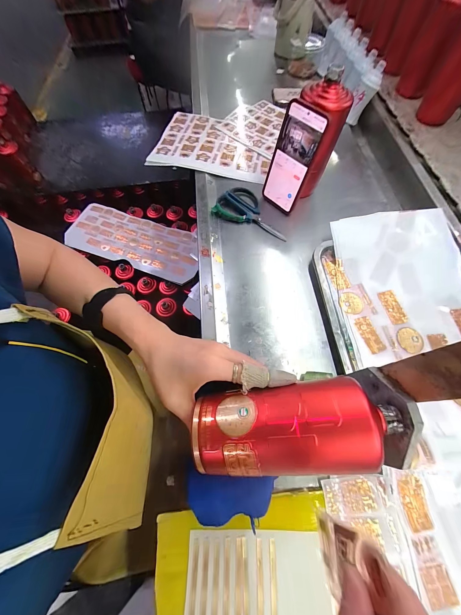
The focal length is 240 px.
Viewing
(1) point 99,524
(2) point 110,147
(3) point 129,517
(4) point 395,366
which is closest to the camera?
(1) point 99,524

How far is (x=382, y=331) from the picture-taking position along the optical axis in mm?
384

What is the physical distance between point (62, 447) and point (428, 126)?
95.4 cm

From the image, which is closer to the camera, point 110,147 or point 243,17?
point 243,17

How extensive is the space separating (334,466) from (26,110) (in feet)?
6.48

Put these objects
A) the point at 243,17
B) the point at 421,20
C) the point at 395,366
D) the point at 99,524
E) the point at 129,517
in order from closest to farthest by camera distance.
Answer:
1. the point at 99,524
2. the point at 129,517
3. the point at 395,366
4. the point at 421,20
5. the point at 243,17

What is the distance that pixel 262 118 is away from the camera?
65.4 cm

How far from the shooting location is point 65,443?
0.19 m

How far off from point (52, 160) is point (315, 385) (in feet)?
5.29

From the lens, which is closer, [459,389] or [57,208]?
[459,389]

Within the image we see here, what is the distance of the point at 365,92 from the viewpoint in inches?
24.75

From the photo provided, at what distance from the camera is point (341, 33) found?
0.73 metres

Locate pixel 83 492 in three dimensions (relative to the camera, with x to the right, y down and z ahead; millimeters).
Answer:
(-97, 122, 155)

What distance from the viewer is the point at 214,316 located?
1.276 feet

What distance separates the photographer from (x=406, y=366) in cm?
22.9

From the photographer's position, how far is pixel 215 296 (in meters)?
0.40

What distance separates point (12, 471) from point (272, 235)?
1.501 feet

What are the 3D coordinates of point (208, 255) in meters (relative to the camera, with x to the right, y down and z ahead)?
(-0.041, -0.098, 0.443)

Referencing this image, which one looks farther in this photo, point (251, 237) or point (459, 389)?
point (251, 237)

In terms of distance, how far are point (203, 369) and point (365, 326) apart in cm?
28.7

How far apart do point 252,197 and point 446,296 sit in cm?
40.1

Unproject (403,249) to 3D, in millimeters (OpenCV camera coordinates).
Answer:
(317, -107, 432)

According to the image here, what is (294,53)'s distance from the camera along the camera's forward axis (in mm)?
781
